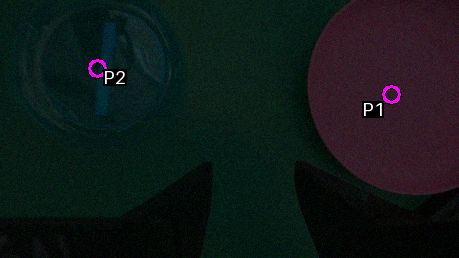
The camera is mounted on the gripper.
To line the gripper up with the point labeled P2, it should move 145 mm left and 33 mm up.
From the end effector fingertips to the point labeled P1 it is 199 mm.
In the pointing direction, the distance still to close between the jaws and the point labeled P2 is 143 mm.
